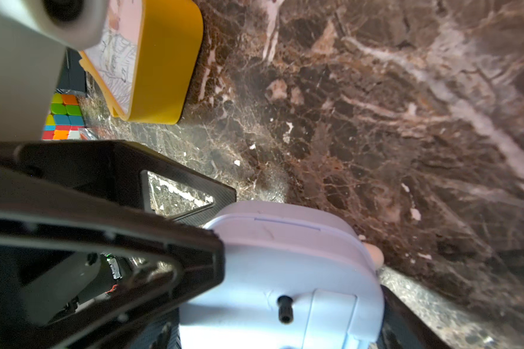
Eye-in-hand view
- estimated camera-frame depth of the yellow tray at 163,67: 5.9 inches.
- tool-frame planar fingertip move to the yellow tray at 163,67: Left by 3.3 inches, up by 3.7 inches.
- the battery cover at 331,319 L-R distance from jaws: Right by 0.9 inches.
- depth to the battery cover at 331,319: 3.1 inches.
